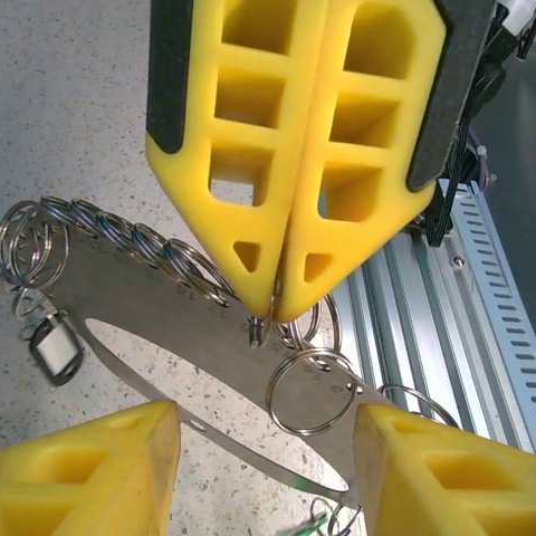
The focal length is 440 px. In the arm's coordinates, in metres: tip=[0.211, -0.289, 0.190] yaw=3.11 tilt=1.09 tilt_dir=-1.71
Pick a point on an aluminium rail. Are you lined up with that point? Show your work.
Aluminium rail: at (462, 302)
Where the gripper would land if lowered vertically: (202, 510)
Gap right in the picture ≈ 0.199 m
Gap up in the picture ≈ 0.154 m
Picture right, in the arm's axes = (cos(yaw), sin(yaw)) = (cos(3.11), sin(3.11)) = (-1.000, 0.032)
Picture up, in the arm's axes = (-sin(yaw), cos(yaw)) = (-0.032, -1.000)
Move = gap right × picture right + gap up × picture up = 0.199 × (-1.000, 0.032) + 0.154 × (-0.032, -1.000) = (-0.204, -0.148) m
New position = tip + move = (0.211, -0.289) + (-0.204, -0.148) = (0.007, -0.437) m
Distance to move = √((-0.204)² + (-0.148)²) = 0.252 m
Lined up (within 0.02 m)? 0.252 ≥ 0.02, so no
